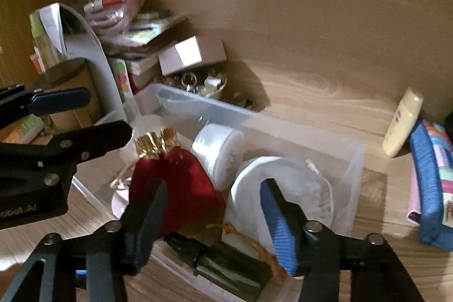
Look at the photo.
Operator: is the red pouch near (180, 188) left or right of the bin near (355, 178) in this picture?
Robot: left
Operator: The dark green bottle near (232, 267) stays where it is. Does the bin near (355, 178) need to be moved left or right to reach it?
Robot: left
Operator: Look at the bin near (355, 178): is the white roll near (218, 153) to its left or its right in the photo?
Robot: left
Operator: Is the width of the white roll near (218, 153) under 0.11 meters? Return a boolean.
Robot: true
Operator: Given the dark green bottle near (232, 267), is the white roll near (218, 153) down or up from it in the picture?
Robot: up
